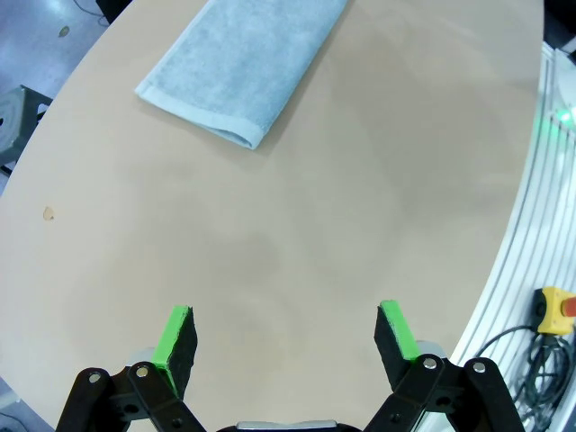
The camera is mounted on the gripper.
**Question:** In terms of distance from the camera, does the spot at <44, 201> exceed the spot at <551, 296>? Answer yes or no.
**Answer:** No.

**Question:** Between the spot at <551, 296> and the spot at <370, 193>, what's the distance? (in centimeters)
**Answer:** Roughly 40.2 cm.

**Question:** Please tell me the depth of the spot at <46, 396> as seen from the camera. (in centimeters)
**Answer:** Roughly 29.1 cm.

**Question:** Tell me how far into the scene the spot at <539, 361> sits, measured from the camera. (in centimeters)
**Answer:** Roughly 41.8 cm.

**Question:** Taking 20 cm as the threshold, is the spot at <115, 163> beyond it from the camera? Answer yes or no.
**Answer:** Yes.

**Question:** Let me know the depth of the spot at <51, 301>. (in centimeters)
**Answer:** Roughly 30.8 cm.

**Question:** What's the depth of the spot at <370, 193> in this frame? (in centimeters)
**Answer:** Roughly 33.6 cm.

